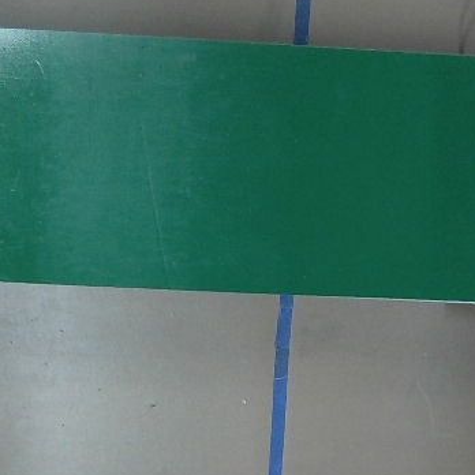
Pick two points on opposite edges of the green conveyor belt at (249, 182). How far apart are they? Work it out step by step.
Real size ≈ 14.5 cm
Edge pixels: (244, 291), (257, 46)
Size in pixels = sqrt((257 - 244)^2 + (291 - 46)^2) = 245 px
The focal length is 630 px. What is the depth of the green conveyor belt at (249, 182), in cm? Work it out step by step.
Distance = focal length * real size / size in pixels = 630 * 14.5 / 245 = 37.3 cm
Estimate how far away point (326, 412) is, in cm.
47.4
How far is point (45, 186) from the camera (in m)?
0.377
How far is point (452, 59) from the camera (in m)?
0.372
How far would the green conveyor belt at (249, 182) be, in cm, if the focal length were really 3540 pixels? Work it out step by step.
Distance = focal length * real size / size in pixels = 3540 * 14.5 / 245 = 209.5 cm
